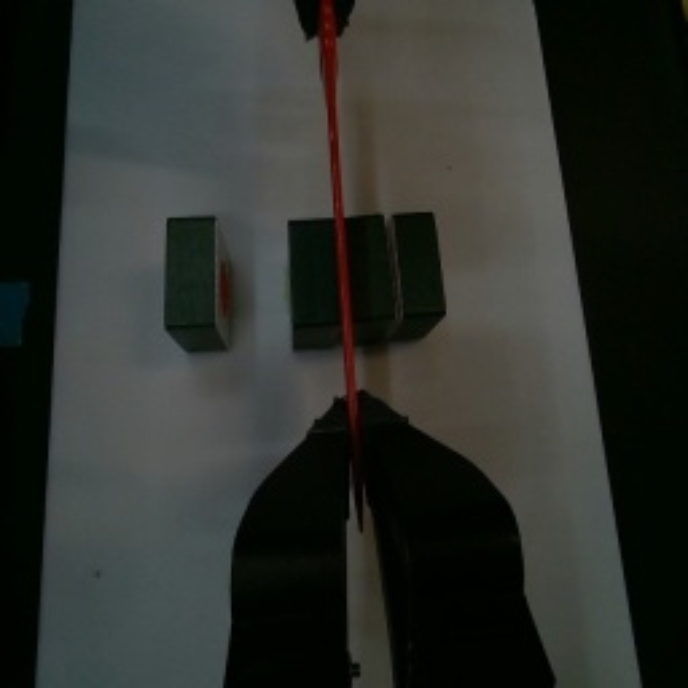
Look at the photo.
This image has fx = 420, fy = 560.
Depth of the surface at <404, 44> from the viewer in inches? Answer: Close to 8.4 in.
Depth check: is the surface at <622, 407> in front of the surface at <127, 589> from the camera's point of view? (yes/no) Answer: No
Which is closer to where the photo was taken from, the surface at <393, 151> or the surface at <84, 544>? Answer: The surface at <84, 544> is in front.
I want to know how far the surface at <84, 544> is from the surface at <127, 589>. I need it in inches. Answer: roughly 0.8 in
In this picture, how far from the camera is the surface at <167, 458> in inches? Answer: I'd estimate 6.3 in.
